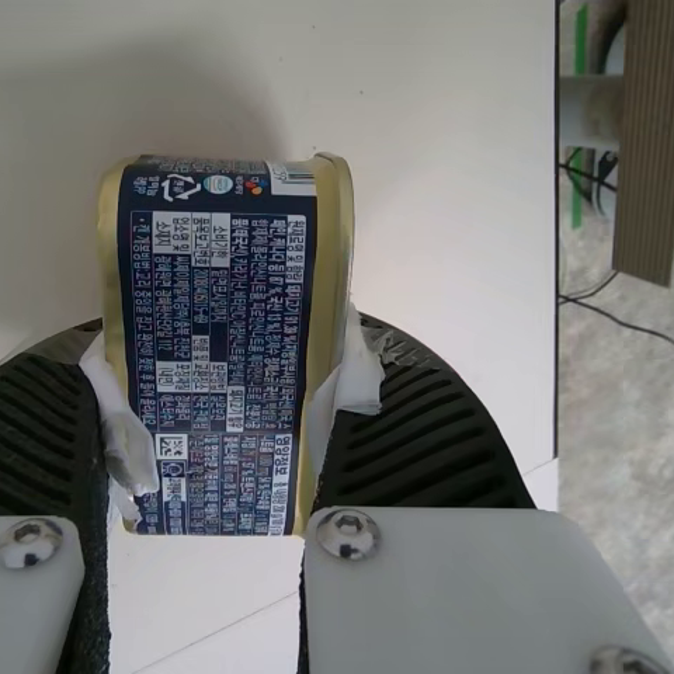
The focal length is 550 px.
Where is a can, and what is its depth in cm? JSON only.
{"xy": [225, 252], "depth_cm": 10.5}
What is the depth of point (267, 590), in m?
0.237
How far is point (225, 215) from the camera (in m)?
0.103
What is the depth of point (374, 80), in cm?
15.8
